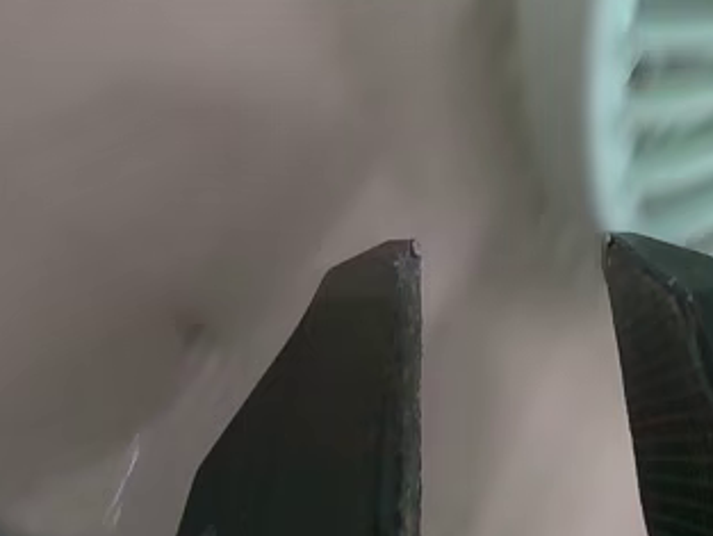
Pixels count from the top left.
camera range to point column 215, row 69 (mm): 102
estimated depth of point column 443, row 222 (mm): 120
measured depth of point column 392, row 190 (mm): 116
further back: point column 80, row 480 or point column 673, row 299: point column 80, row 480
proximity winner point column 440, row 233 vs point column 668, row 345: point column 668, row 345
